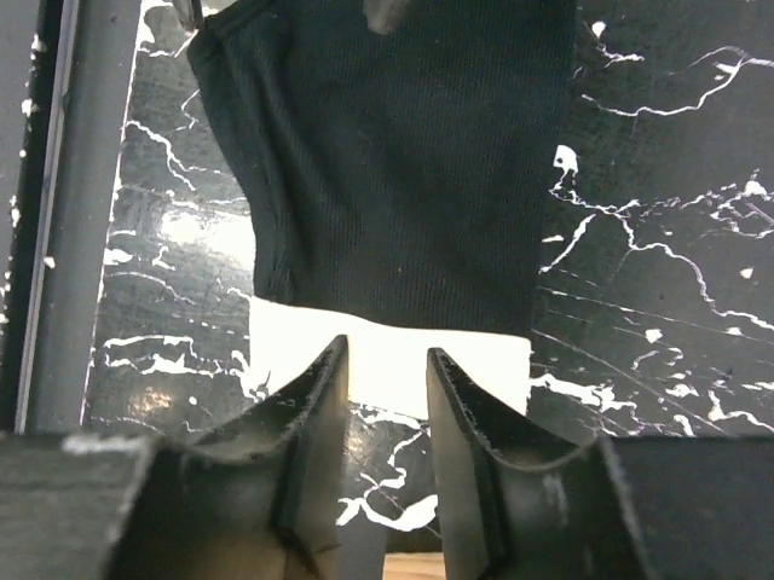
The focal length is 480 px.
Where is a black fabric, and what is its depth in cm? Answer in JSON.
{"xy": [391, 156], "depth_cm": 19.7}
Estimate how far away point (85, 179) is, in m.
0.218
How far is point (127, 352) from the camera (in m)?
0.226
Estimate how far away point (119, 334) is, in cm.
22.5
